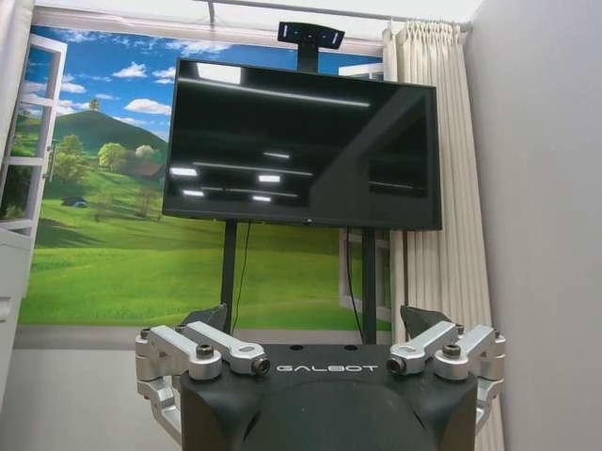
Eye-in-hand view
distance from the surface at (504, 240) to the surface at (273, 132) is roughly 0.92 m
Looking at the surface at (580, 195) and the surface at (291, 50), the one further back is the surface at (291, 50).
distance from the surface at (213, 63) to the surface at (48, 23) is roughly 0.84 m
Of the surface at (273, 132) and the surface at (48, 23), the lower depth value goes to the surface at (273, 132).
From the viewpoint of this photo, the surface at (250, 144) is 1.25 m away.
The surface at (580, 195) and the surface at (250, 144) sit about 1.01 m from each other.
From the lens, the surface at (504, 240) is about 1.33 m away.
